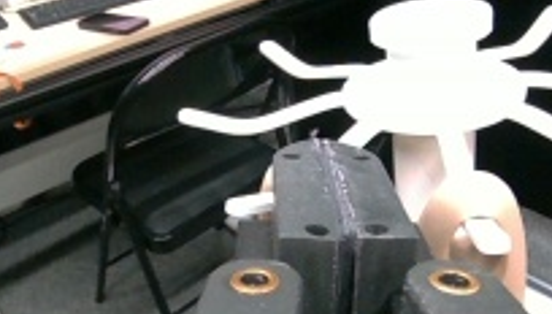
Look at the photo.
So which is further, the spot at (423, 85) or the spot at (225, 139)?
spot at (225, 139)
Estimate how far from the lens the spot at (510, 1) is. Give it in cm. No need to be exact. Just the number.
131
Which one is closer to the lens, the spot at (120, 174) or the spot at (391, 234), in this image?
spot at (391, 234)
